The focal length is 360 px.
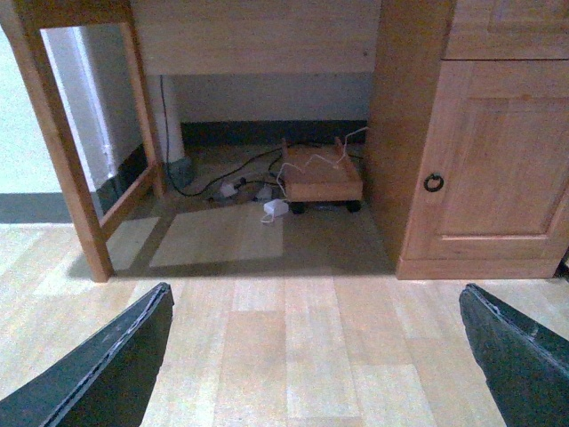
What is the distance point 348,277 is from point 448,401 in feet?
1.21

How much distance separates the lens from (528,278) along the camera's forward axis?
924mm

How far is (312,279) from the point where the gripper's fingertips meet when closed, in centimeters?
84.7

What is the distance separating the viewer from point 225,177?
1.47 m

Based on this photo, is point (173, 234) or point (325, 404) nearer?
point (325, 404)

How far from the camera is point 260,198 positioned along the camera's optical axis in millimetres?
1308

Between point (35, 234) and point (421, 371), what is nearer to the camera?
point (421, 371)

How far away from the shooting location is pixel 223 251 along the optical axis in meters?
1.04

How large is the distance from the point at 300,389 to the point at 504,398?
2.139ft

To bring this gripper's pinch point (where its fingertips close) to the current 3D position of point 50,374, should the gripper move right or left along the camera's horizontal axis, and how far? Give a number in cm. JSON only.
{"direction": "left", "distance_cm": 5.3}

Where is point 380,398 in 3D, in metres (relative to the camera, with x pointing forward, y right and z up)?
(0.651, 0.176, -0.335)

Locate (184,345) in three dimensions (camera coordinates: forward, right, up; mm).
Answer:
(754, -214, -273)

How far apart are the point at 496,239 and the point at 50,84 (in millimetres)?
1047

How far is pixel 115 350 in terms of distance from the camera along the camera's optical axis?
0.239 ft

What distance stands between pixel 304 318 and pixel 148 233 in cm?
58.3

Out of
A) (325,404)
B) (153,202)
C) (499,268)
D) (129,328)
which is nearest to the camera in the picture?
(129,328)

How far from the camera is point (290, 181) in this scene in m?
1.22

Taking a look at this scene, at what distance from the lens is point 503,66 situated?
0.66 meters

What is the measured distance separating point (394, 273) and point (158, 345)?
924 mm

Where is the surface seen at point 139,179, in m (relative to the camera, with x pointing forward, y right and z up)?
(1.164, -0.480, 0.127)

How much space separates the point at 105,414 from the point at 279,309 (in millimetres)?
799

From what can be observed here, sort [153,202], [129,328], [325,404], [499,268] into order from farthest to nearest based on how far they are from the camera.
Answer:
[153,202], [499,268], [325,404], [129,328]

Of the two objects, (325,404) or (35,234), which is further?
(35,234)

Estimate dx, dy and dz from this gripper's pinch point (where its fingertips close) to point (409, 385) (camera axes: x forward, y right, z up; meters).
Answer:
(0.572, 0.231, -0.299)

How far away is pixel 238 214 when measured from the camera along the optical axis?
1.21 metres

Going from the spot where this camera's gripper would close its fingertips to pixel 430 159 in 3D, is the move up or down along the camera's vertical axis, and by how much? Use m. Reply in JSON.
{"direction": "up", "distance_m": 0.148}

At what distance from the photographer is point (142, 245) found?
1.06 metres
